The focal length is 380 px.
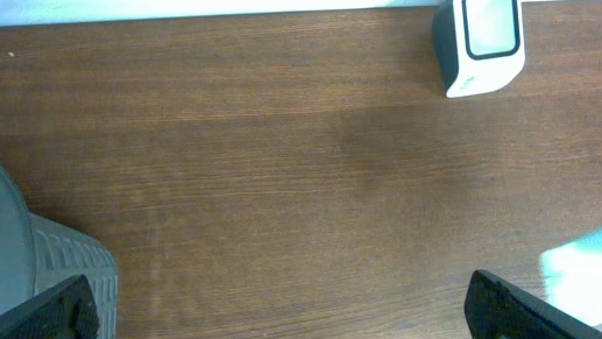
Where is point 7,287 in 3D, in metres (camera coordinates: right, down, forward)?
(-0.142, 0.057, 0.176)

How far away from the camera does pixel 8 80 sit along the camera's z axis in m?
0.457

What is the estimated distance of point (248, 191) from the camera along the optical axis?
0.465 meters

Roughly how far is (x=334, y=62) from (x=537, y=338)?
47.5 centimetres

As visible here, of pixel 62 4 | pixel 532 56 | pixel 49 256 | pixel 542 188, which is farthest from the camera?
pixel 532 56

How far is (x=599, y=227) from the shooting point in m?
0.509

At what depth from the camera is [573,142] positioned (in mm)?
530

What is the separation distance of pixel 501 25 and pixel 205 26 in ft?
1.229

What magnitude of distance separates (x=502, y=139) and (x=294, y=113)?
284 mm

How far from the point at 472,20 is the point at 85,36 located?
1.612 ft

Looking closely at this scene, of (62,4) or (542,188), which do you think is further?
(542,188)

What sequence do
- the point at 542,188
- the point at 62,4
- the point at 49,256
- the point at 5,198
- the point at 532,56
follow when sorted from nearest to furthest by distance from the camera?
1. the point at 5,198
2. the point at 49,256
3. the point at 62,4
4. the point at 542,188
5. the point at 532,56

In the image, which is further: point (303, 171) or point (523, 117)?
point (523, 117)

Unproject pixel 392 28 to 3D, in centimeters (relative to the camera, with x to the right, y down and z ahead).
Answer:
(12.9, -19.9, 53.3)

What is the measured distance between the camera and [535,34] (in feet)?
1.828

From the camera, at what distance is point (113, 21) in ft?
1.604

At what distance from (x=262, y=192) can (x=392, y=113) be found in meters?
0.203

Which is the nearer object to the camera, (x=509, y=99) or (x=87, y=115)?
(x=87, y=115)

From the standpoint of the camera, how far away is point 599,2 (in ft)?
1.908

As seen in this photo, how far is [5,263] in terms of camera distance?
176 mm

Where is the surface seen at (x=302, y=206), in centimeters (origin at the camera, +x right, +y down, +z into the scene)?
(0.0, 4.6, 46.9)

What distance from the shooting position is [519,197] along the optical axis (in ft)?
1.656

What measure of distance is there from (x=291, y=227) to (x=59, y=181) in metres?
0.286
